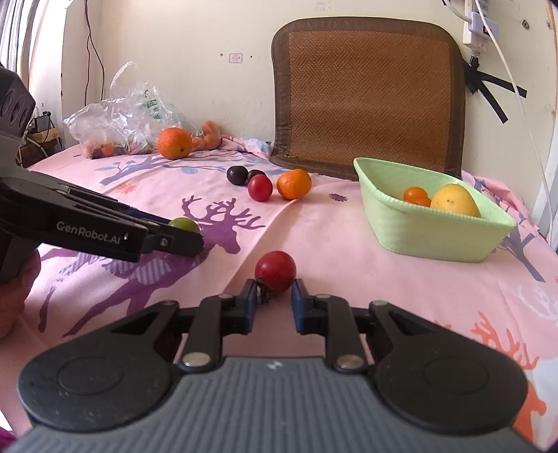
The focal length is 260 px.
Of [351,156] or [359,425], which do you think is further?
[351,156]

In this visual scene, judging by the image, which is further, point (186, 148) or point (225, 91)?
point (225, 91)

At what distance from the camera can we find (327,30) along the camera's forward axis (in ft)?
1.297

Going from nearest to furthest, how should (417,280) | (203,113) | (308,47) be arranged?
(417,280) → (308,47) → (203,113)

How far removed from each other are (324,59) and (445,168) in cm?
31.8

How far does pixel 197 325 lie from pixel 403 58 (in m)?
0.520

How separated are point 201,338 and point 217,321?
11 millimetres

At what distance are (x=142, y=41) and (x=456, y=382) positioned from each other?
0.867 m

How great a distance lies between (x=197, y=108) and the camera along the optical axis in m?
0.587

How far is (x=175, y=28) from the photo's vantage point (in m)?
0.501

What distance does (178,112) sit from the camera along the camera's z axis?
488 mm

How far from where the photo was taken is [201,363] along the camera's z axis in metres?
0.055

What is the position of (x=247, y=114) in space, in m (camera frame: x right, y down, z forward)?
(-0.057, -0.247, 0.553)

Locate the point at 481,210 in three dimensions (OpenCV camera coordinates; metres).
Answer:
(0.254, -0.015, 0.241)

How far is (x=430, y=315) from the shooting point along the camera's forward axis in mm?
152

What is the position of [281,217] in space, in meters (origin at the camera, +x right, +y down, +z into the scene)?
(0.009, -0.006, 0.259)

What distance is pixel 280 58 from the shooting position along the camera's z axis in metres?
0.457

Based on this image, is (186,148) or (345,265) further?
(186,148)

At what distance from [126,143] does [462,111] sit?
68.8 centimetres

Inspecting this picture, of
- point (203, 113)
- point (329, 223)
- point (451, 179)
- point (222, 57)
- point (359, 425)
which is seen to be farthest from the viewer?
point (203, 113)

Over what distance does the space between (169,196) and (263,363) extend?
0.283 metres

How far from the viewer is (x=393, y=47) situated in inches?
14.30

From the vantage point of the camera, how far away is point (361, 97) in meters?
0.434
